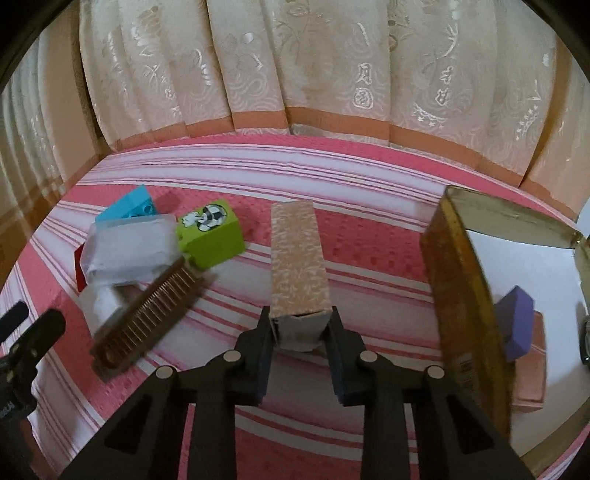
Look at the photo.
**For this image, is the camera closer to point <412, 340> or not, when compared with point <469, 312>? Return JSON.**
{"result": false}

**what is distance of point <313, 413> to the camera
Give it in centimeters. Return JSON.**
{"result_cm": 9.6}

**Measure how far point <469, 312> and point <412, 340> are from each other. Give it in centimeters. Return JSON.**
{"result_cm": 4.1}

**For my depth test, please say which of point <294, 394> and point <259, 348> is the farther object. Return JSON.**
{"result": "point <294, 394>"}

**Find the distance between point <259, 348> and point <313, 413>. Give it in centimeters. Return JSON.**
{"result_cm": 5.2}

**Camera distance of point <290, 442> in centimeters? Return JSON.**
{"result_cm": 8.5}

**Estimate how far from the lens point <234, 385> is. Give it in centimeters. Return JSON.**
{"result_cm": 6.6}

